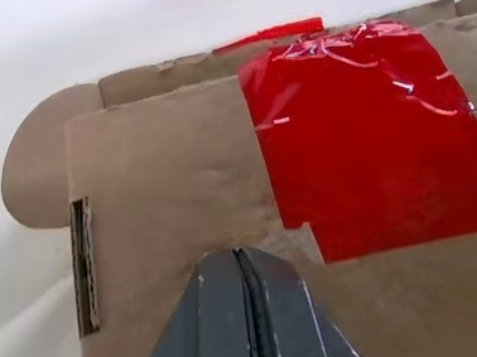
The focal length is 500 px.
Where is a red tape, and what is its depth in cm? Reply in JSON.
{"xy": [380, 130], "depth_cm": 11.6}
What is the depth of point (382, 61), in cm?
12.7
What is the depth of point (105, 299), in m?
0.104
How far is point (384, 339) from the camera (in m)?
0.093
